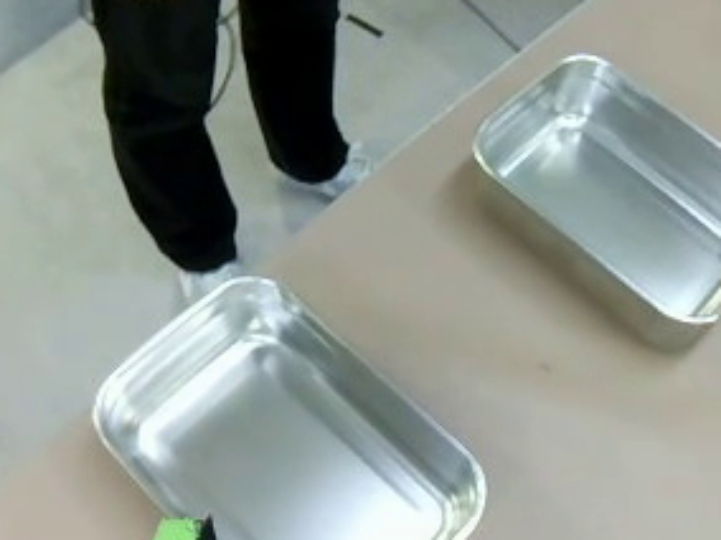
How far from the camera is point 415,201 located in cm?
58.6

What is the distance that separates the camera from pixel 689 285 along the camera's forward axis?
1.838 feet

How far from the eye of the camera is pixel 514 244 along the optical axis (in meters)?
0.572

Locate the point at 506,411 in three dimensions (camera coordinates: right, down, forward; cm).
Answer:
(8.3, 8.1, 51.8)

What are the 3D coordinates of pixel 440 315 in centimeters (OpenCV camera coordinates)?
(4.8, 2.7, 54.7)

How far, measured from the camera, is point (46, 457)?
0.492m

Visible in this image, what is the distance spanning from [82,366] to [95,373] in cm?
2.8

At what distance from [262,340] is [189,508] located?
102mm

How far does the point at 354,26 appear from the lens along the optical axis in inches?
73.81

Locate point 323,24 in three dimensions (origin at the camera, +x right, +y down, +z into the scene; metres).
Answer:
(-0.055, -0.351, 1.283)

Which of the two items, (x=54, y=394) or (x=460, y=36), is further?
(x=460, y=36)

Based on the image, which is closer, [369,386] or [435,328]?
[369,386]

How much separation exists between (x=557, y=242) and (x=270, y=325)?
174 mm

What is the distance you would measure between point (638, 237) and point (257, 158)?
3.881 feet

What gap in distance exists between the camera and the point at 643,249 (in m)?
0.571

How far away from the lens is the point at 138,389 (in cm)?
47.2

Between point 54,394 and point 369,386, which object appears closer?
point 369,386

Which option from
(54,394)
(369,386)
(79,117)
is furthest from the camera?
(79,117)

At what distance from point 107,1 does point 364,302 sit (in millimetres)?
633

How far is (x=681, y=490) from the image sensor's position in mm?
496

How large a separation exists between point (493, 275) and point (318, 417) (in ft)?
0.465

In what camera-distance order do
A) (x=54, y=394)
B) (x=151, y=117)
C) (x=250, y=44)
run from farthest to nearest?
1. (x=54, y=394)
2. (x=250, y=44)
3. (x=151, y=117)

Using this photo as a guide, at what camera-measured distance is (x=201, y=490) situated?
0.489m
